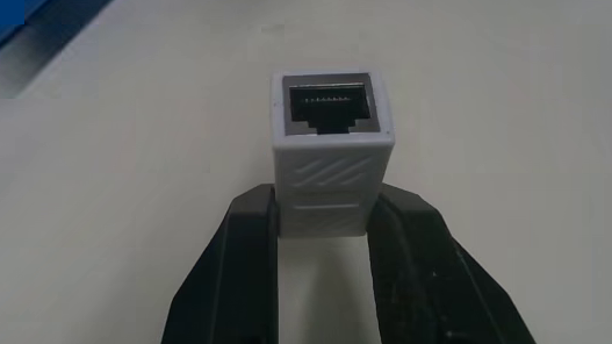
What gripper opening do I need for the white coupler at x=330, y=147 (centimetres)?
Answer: 2.0 centimetres.
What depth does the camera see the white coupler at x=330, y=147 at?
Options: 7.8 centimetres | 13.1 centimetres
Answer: 7.8 centimetres
